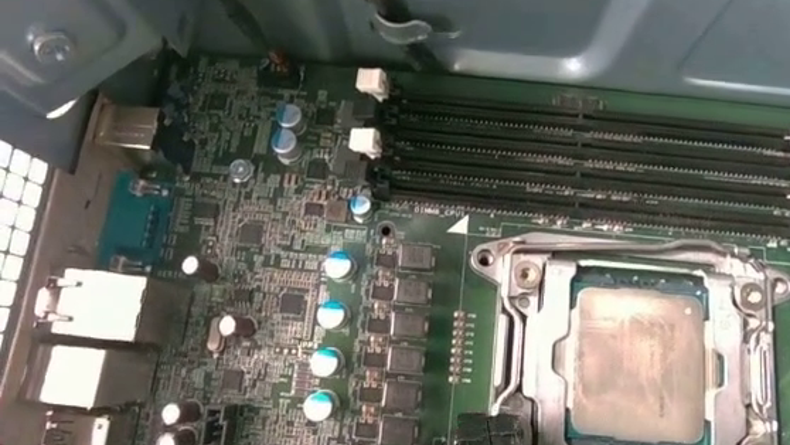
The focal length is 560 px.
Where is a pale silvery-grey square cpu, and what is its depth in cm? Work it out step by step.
Location: (637, 350)
Opposite edges: (628, 441), (633, 288)
Size in pixels = sqrt((633 - 628)**2 + (441 - 288)**2) = 153 px
Real size ~ 4.4 cm
Distance = focal length * real size / size in pixels = 560 * 4.4 / 153 = 16.1 cm
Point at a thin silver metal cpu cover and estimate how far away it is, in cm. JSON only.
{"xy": [527, 345], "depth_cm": 16.7}
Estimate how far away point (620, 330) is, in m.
0.17
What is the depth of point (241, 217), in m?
0.18
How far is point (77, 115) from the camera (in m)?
0.15
